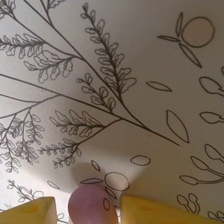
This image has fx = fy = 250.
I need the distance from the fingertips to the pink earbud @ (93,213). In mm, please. 9
